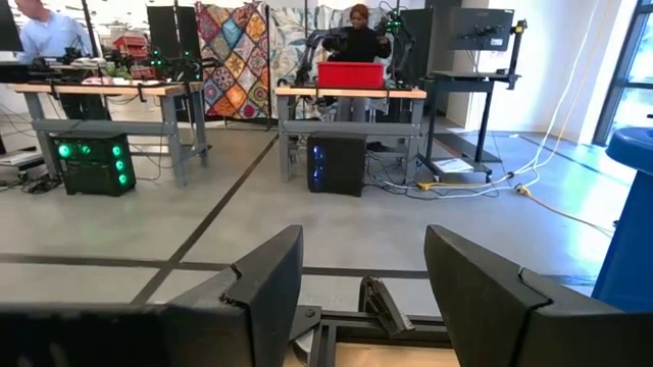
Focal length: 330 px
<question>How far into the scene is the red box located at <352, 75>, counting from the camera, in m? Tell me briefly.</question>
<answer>Roughly 2.68 m from the viewpoint.</answer>
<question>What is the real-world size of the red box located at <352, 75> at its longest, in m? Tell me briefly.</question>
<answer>It comes to about 0.53 m.</answer>
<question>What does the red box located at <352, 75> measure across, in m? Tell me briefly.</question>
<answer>I'd put it at 0.20 m.</answer>
